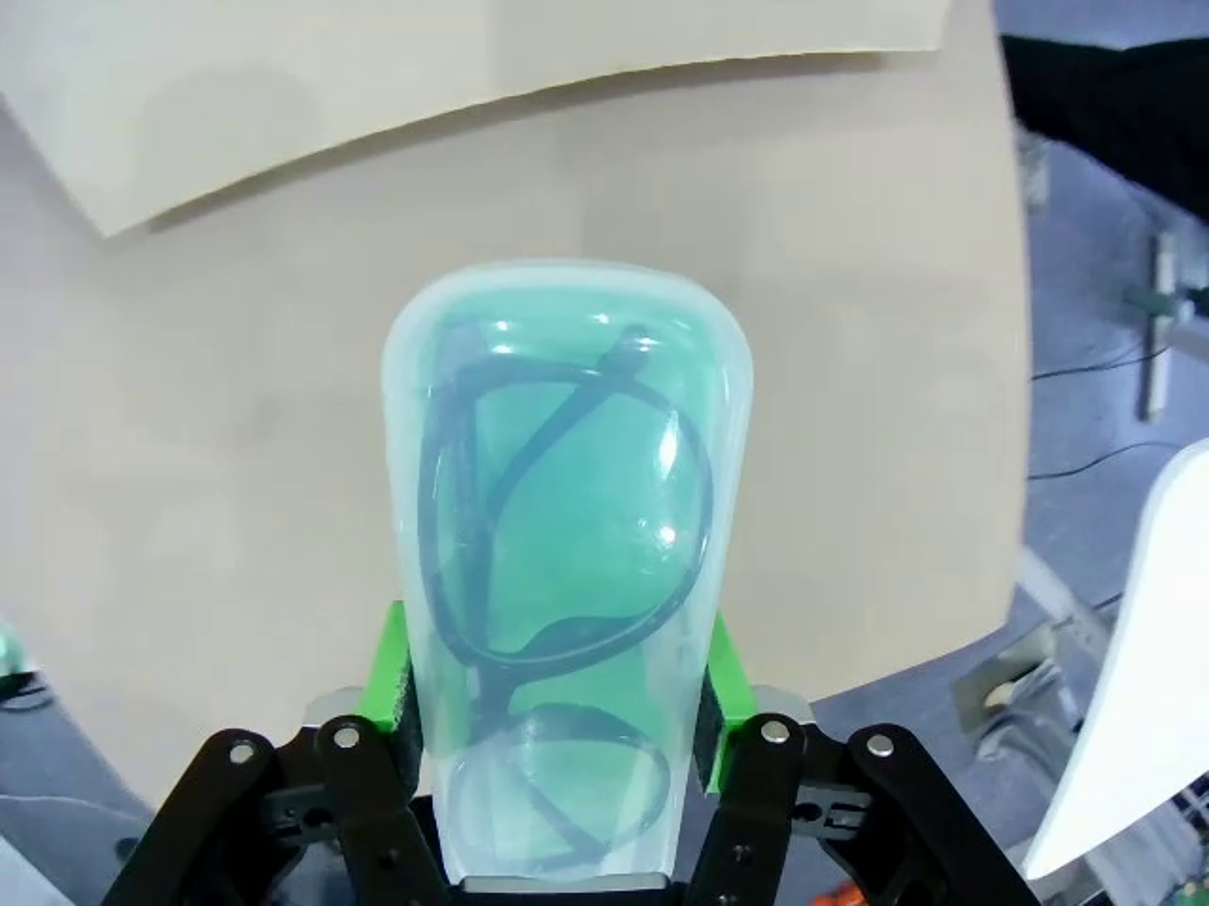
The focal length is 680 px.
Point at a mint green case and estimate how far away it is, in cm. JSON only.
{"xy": [569, 435], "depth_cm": 10.3}
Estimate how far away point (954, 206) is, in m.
0.264
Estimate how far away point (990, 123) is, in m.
0.249
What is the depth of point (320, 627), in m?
0.314
